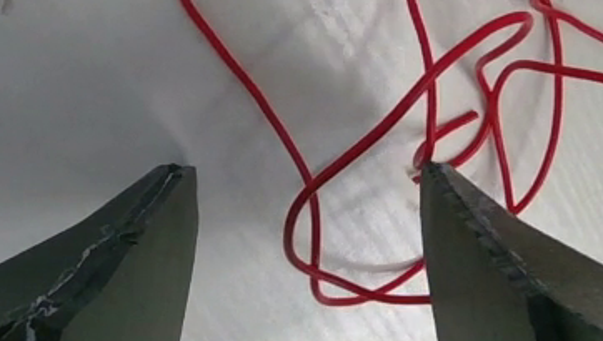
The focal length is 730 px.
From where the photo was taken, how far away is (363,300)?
0.183 meters

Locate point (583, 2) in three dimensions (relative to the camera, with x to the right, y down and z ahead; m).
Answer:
(0.067, -0.040, 0.164)

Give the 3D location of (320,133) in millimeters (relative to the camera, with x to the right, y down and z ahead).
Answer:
(4, -8, 160)

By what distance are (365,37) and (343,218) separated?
44mm

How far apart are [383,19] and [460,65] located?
2.3 centimetres

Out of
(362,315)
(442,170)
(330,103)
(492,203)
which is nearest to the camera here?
(492,203)

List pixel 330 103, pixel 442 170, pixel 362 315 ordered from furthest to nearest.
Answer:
pixel 362 315 → pixel 330 103 → pixel 442 170

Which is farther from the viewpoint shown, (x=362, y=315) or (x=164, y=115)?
(x=362, y=315)

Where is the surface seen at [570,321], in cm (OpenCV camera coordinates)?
(2.6, 1.4, 6.9)

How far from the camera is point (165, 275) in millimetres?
124

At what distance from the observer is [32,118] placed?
14.1 centimetres

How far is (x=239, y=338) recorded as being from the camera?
0.178 metres

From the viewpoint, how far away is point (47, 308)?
0.249ft

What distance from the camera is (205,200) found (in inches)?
6.28

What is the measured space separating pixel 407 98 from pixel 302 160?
0.091 ft

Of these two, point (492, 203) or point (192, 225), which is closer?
point (492, 203)

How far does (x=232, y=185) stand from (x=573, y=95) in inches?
3.41

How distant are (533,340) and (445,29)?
3.82 inches

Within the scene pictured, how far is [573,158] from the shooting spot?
18.3 centimetres

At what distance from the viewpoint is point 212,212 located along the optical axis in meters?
0.161

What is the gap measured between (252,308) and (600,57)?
0.104 metres

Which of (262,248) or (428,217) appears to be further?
(262,248)

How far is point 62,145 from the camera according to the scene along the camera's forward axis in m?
0.145
